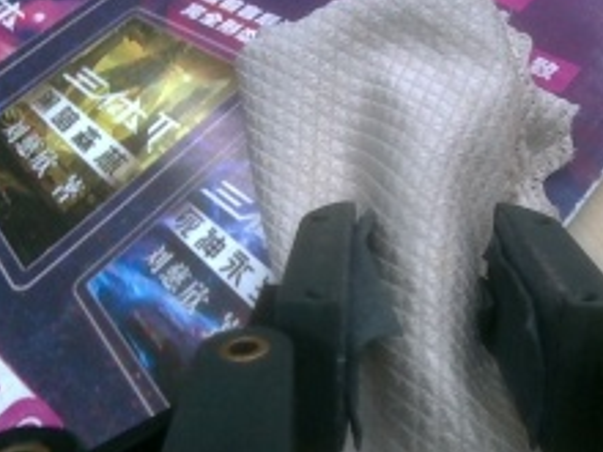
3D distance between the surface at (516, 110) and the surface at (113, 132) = 3.4 inches
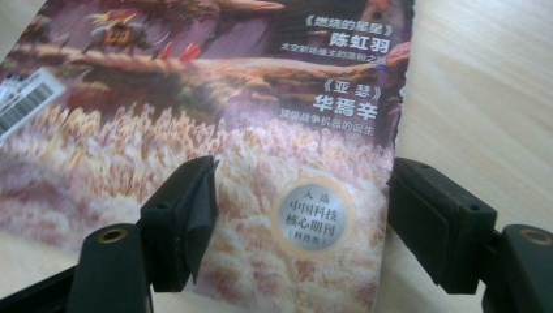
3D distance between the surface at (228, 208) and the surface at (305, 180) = 1.0 inches
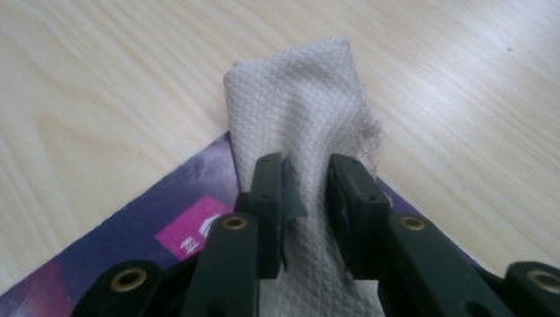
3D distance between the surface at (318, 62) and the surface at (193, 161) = 2.4 inches
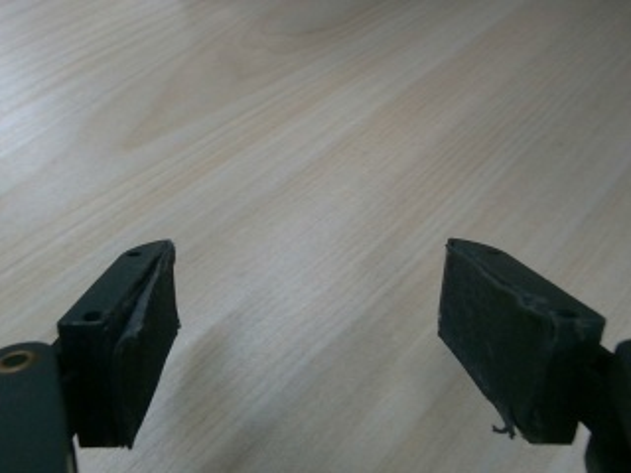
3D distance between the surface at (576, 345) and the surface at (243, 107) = 5.4 inches
